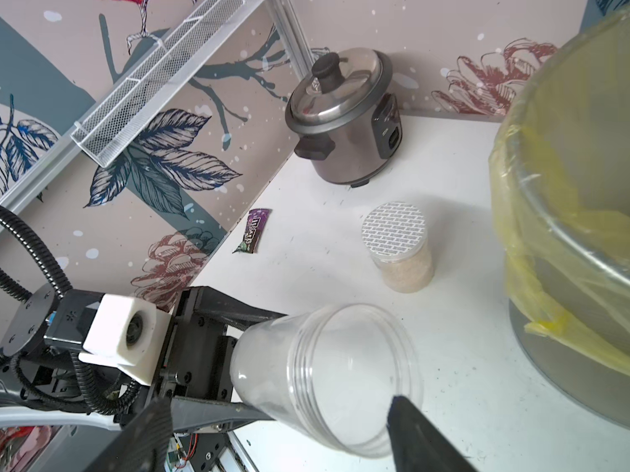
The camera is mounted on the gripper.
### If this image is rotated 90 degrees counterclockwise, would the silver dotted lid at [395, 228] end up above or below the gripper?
above

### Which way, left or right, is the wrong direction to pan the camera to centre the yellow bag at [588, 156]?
left

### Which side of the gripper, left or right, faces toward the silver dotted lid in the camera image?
right

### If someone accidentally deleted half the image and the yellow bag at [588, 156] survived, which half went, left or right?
left

